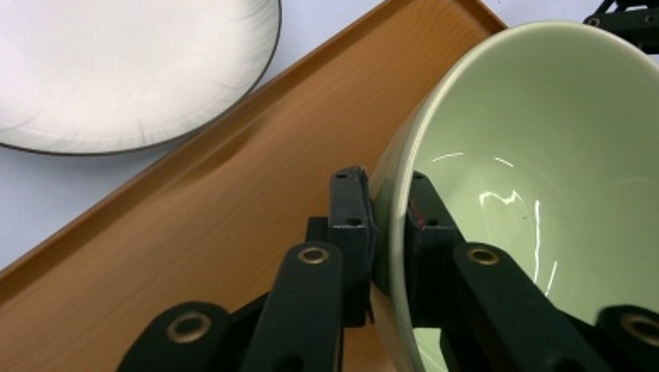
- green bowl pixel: (557,172)
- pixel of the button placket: No button placket visible.
